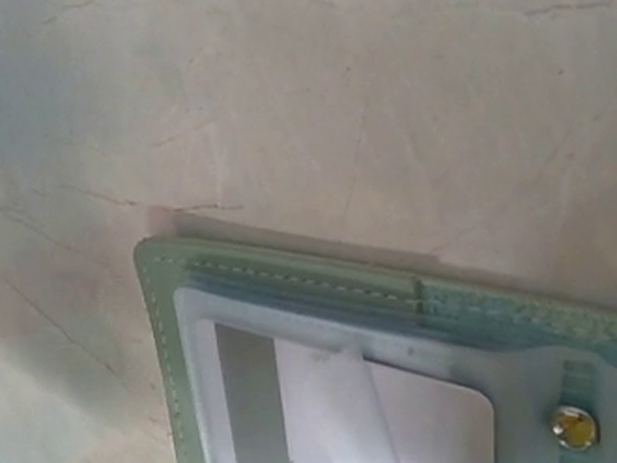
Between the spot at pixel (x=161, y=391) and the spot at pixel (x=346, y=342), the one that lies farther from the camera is the spot at pixel (x=161, y=391).
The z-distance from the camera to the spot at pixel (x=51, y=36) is 14 centimeters.
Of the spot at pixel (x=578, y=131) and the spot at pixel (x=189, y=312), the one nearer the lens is the spot at pixel (x=578, y=131).
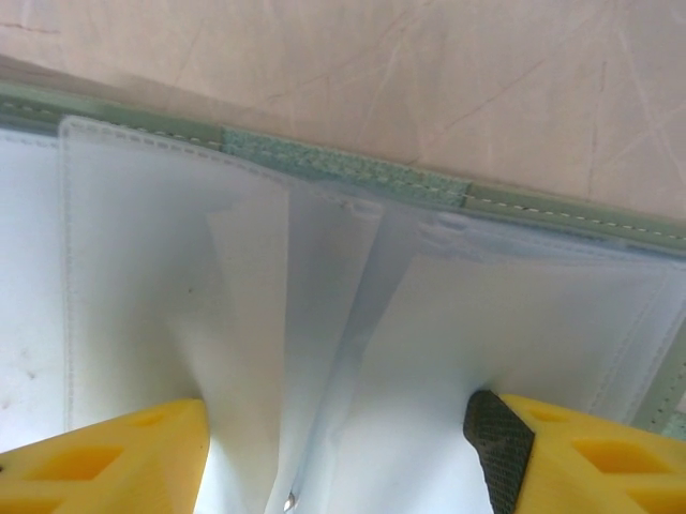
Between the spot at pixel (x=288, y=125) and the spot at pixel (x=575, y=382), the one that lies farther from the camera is the spot at pixel (x=575, y=382).
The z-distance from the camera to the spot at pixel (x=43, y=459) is 6 centimeters.
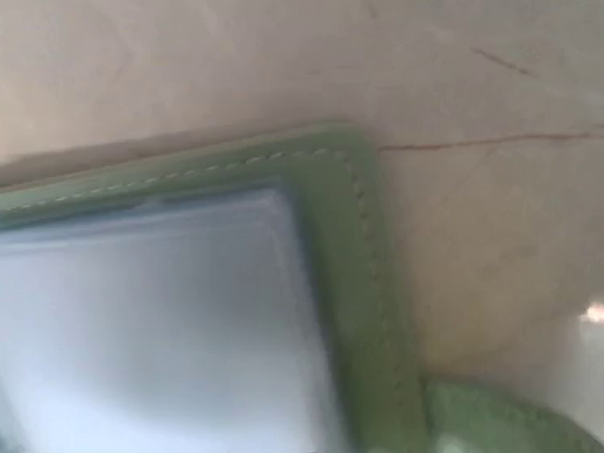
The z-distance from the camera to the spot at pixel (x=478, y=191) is 8 centimeters.
